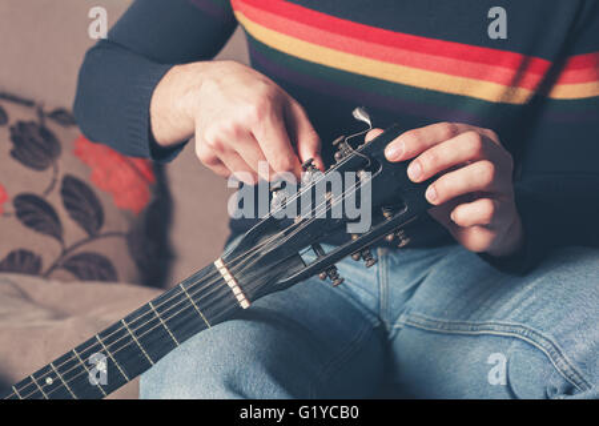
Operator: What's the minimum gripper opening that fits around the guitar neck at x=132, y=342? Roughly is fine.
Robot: 5 cm.
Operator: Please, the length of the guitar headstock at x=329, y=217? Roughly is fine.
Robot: 17 cm.
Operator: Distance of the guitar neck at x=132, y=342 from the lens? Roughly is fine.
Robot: 72 cm.
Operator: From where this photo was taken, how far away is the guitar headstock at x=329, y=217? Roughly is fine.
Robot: 67 cm.
